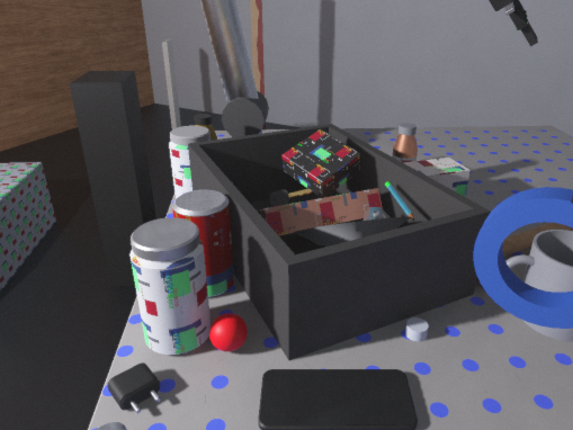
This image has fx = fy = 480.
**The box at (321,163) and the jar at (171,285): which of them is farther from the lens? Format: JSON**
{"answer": "box"}

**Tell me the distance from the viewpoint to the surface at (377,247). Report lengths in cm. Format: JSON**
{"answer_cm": 49.3}

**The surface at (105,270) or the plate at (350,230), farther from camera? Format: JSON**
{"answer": "surface at (105,270)"}

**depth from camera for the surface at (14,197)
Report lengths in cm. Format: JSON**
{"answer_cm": 202.9}

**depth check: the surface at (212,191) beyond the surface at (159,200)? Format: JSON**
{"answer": false}

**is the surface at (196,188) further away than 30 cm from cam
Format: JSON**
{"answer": true}

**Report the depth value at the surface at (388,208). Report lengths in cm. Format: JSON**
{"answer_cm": 71.7}

